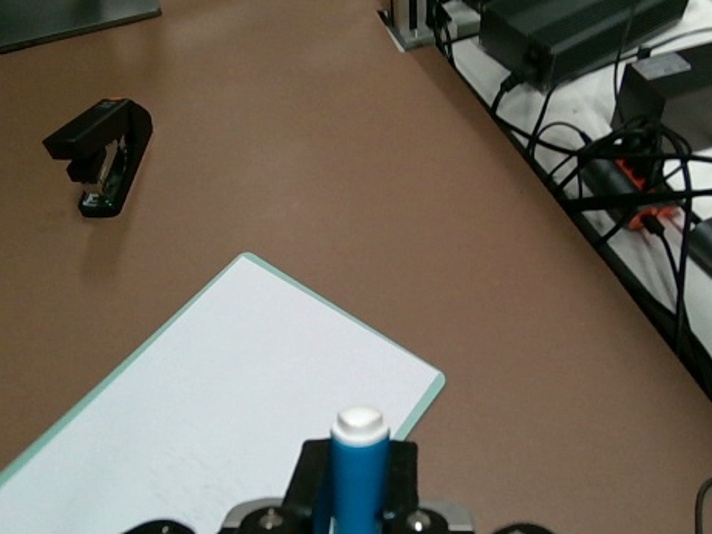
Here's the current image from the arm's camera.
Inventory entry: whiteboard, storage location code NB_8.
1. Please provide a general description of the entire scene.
A brown surface holds a black stapler and a white board with a pale green border. A blue object with a white end is positioned at the gripper in the foreground. Black boxes and tangled black cables occupy a white area at the upper right.
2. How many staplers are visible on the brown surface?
One stapler.
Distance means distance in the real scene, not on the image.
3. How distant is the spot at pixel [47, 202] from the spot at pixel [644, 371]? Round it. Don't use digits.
Fifty-eight centimetres.
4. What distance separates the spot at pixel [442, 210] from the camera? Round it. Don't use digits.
Fifty-seven centimetres.
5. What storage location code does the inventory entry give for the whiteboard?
The storage location code given for the whiteboard is NB_8.
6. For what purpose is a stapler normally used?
A stapler is normally used to fasten sheets of paper together with metal staples.
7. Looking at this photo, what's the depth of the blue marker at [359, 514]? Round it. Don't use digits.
Fifteen centimetres.
